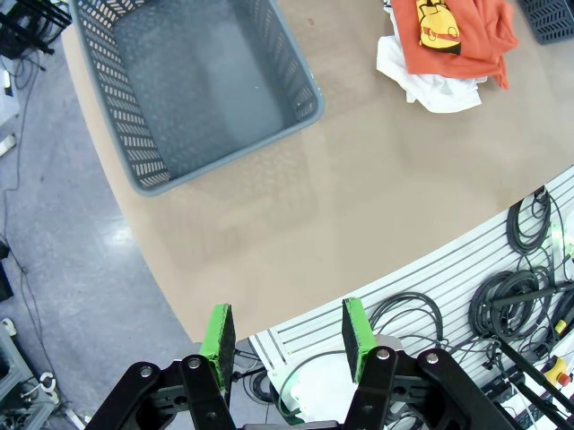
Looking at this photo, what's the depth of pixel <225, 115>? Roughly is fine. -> 43 cm
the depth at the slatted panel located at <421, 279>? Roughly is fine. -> 66 cm
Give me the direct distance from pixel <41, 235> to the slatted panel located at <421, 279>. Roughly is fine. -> 162 cm
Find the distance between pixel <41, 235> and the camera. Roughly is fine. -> 128 cm
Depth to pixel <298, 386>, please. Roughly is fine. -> 65 cm
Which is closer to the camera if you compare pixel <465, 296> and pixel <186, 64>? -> Pixel <186, 64>
